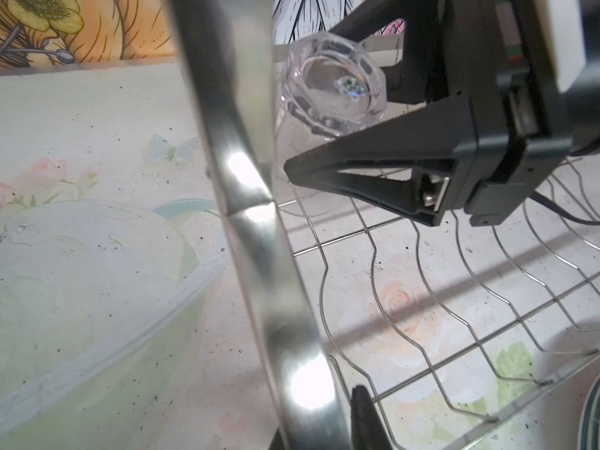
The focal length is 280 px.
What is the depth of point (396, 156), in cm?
10.6
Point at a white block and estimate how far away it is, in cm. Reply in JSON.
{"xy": [561, 43], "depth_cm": 9.4}
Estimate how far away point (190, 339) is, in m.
0.188
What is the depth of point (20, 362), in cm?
17.0
